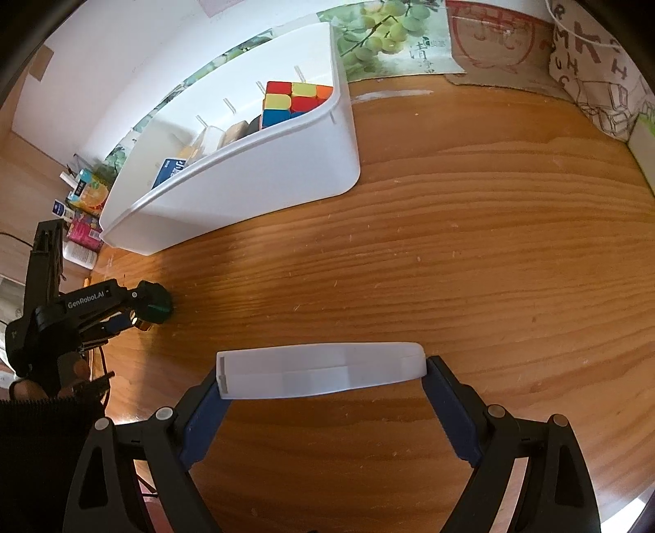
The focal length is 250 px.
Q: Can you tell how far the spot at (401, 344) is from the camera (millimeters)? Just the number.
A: 101
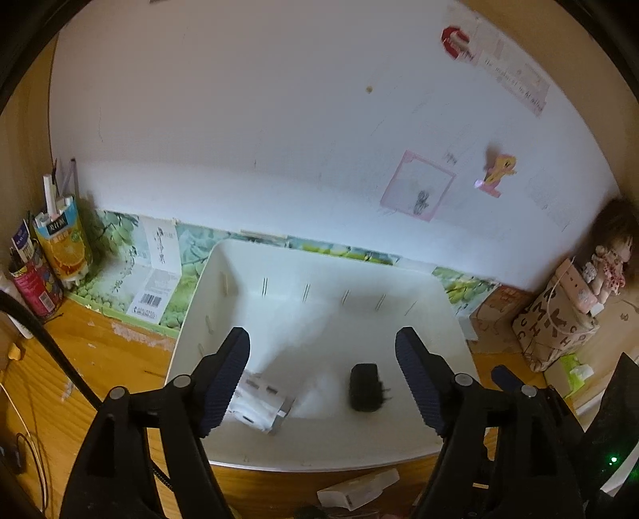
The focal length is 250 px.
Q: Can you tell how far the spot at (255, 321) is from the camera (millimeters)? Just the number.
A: 312
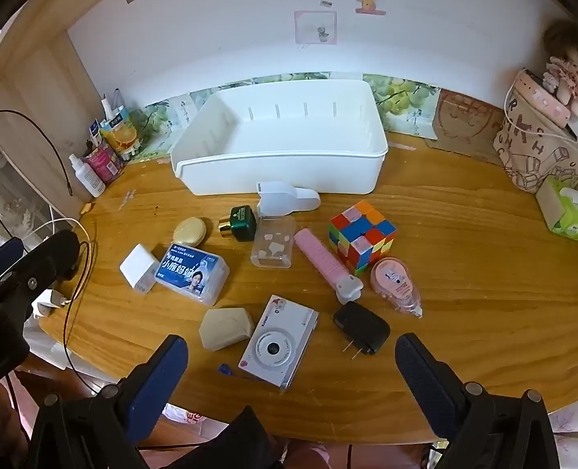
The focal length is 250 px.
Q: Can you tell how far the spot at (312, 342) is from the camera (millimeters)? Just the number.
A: 256
